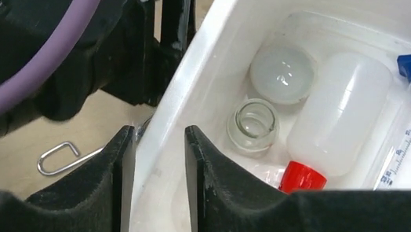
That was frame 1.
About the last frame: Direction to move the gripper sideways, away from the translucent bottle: left.
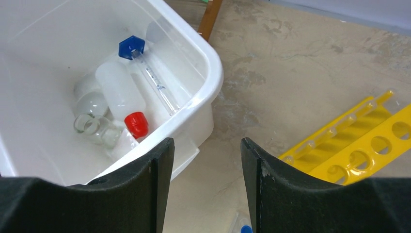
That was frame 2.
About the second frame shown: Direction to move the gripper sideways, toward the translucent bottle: left.
